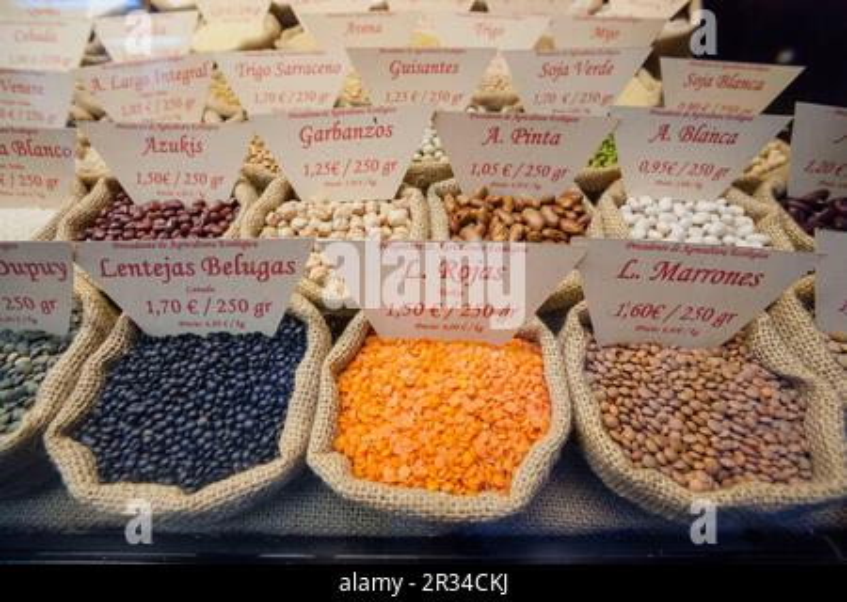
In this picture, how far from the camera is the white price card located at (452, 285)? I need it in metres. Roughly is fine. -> 0.46
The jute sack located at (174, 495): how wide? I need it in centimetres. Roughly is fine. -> 11
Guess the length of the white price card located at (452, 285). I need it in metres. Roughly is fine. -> 0.10
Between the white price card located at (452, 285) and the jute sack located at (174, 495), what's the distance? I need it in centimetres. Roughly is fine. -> 15
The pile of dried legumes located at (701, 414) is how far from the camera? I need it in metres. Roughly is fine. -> 0.45
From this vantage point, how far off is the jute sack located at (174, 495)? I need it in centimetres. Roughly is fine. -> 42
